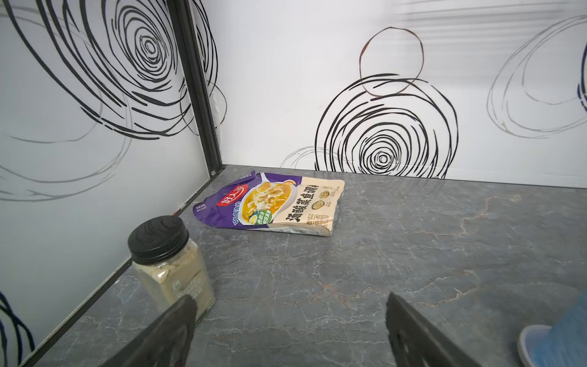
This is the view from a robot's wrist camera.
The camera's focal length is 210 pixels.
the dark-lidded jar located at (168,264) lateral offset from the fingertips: Left by 10 cm
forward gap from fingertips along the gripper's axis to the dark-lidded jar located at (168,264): 6 cm
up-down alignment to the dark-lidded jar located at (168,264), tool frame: Down by 4 cm
